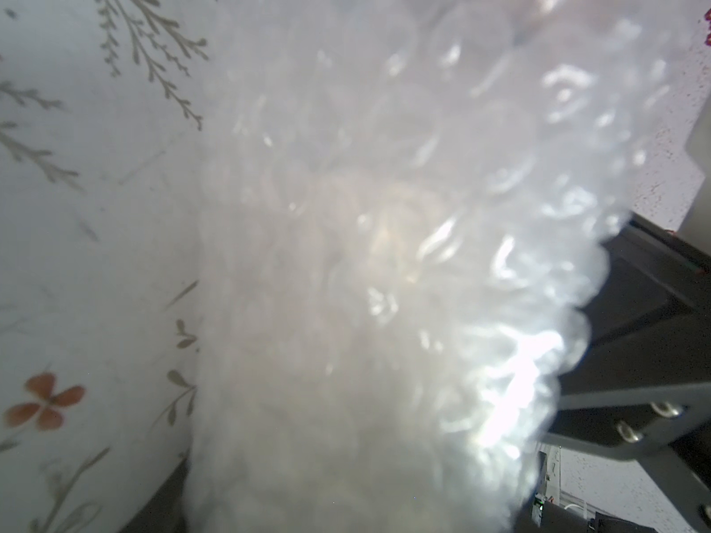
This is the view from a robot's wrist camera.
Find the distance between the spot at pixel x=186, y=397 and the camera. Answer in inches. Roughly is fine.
4 inches.
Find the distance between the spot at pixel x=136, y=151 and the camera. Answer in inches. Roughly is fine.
3 inches.
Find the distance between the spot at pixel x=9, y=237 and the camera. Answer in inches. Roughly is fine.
2 inches.
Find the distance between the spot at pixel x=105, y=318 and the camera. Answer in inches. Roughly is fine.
3 inches.
